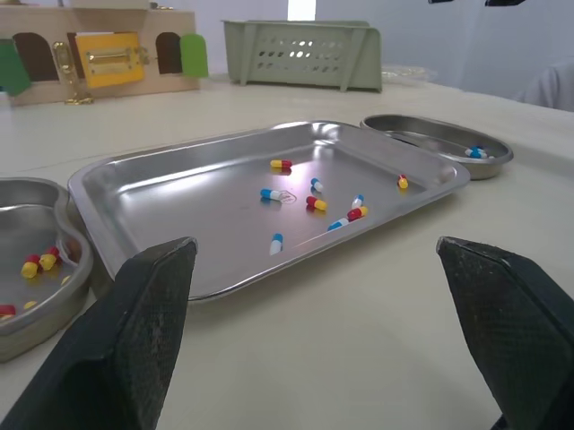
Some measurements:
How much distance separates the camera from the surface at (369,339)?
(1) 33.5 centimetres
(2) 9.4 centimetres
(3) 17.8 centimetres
3

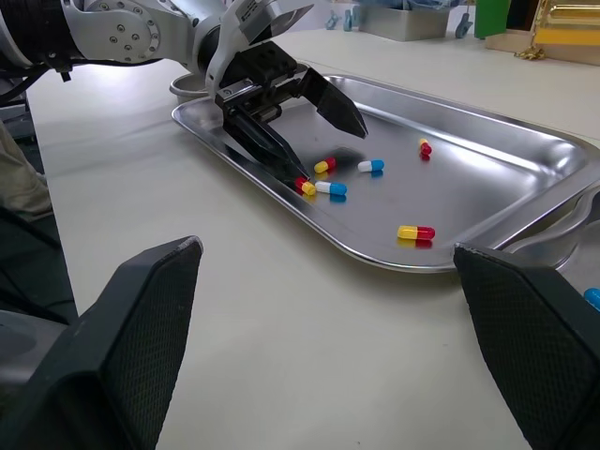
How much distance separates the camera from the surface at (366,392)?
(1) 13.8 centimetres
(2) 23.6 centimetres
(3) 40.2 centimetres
1

